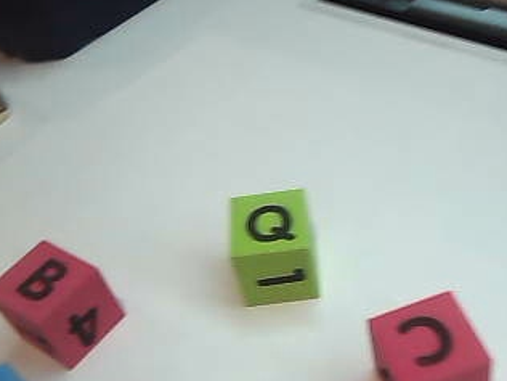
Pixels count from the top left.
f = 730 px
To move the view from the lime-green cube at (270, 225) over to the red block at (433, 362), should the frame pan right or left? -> right
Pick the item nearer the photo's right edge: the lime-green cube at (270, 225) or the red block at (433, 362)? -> the red block
